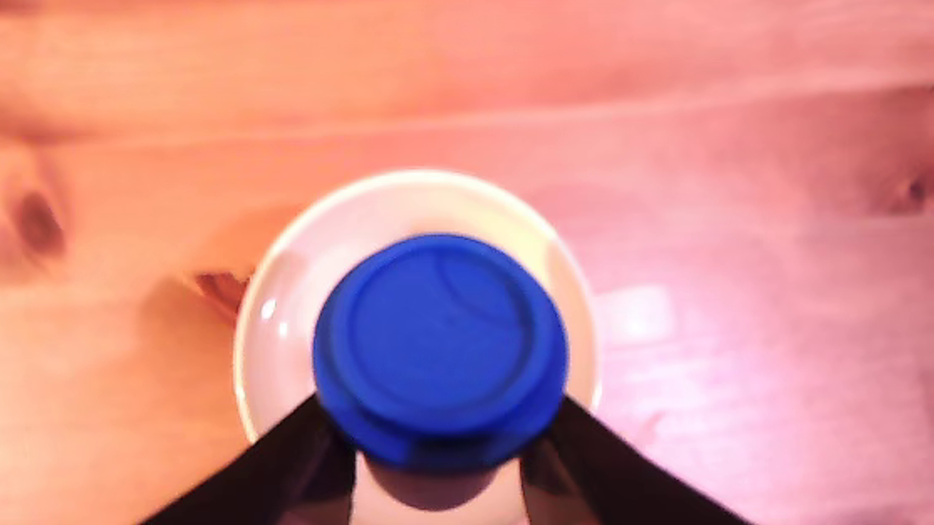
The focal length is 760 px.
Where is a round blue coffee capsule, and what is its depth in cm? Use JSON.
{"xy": [443, 348], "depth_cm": 9.2}
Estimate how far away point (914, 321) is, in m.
0.251
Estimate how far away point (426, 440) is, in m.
0.088
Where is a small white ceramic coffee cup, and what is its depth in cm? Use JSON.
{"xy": [265, 319], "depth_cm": 17.5}
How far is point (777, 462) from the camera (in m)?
0.242
